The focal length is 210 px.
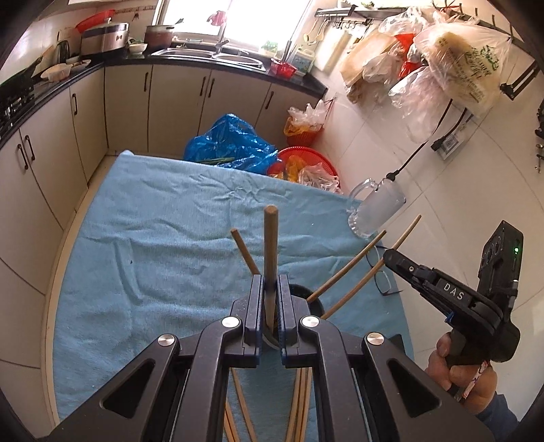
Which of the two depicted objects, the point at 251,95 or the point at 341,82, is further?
the point at 251,95

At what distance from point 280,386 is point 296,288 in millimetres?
162

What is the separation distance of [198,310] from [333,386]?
268 millimetres

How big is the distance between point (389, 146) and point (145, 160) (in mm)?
789

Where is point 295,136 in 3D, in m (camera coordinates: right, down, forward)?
(0.139, -0.502, 1.088)

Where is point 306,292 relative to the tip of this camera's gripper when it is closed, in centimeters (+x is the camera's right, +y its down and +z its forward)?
(4.5, 4.6, 11.5)

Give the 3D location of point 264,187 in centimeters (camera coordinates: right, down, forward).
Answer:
(-1.4, -9.1, 47.8)

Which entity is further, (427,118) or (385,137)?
(385,137)

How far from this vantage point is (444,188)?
0.44 metres

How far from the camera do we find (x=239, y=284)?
0.32 metres

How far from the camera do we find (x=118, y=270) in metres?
0.25

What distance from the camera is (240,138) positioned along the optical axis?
2.374 ft

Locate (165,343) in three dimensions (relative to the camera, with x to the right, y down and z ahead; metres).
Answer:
(-0.039, 0.043, 0.062)

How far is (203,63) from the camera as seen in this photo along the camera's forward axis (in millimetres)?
856

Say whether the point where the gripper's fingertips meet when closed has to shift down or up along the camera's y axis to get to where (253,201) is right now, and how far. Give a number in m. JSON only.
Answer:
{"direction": "up", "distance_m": 0.088}

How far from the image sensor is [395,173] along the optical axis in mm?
603

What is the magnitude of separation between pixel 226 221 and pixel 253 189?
11.1 cm

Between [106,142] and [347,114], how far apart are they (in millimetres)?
1618

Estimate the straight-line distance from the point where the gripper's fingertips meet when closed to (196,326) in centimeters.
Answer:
19.6

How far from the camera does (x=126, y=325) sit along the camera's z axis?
0.709ft

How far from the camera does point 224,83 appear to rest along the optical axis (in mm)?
995

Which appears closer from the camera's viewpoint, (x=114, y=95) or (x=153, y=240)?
(x=153, y=240)

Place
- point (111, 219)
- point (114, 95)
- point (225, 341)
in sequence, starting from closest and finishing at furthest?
1. point (225, 341)
2. point (111, 219)
3. point (114, 95)

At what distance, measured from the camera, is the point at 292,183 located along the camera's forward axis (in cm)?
52.8

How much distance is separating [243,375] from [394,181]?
72.0cm

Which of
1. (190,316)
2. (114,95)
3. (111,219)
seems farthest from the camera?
(114,95)

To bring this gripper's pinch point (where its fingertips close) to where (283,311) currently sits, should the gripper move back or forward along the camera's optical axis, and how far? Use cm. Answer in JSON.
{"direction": "back", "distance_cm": 4.2}
